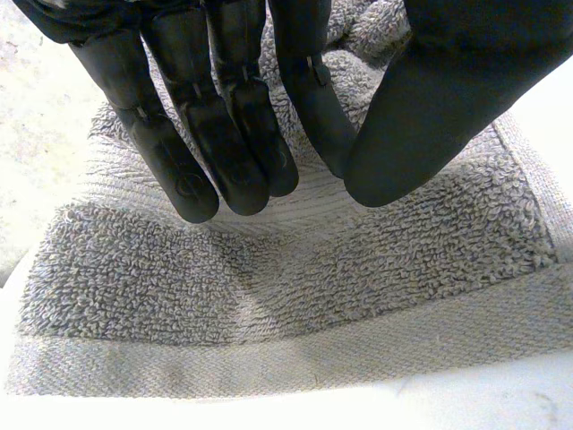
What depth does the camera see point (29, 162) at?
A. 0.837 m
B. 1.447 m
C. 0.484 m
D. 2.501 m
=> C
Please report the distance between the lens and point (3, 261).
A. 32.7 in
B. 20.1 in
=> B
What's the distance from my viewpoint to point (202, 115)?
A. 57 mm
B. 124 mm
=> B
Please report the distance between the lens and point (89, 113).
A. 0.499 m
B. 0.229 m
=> A
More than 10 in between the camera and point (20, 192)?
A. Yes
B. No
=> A
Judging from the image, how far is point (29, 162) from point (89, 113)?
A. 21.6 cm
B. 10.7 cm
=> B
